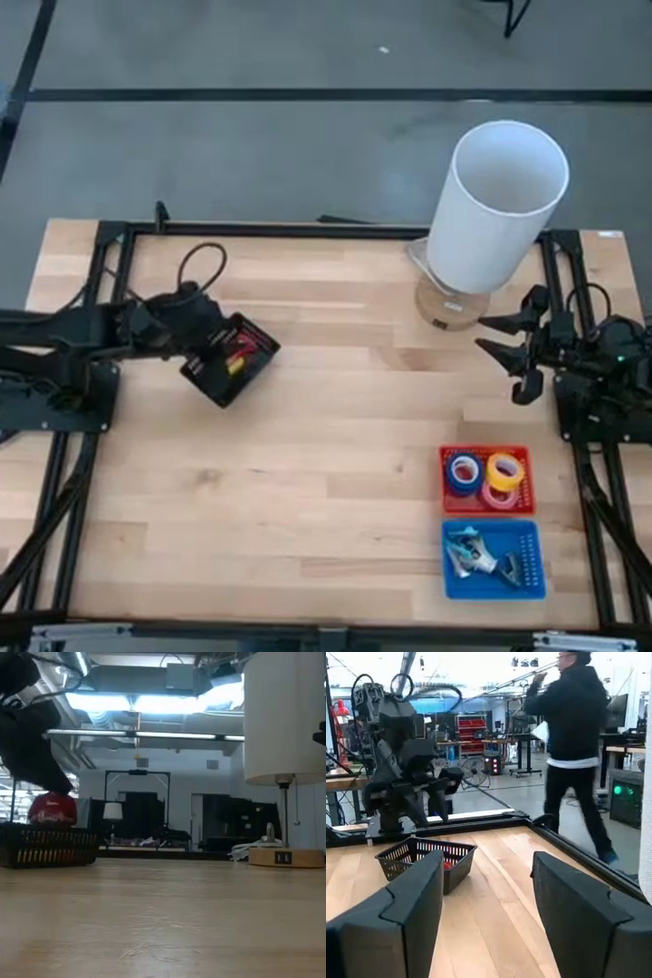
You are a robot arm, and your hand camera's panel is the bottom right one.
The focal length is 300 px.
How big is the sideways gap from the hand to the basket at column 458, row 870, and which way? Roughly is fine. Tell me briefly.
Roughly 20 millimeters left.
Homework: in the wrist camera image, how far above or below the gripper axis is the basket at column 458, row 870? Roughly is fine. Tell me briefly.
About 212 millimeters down.
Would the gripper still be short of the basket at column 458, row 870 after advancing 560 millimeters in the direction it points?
No.
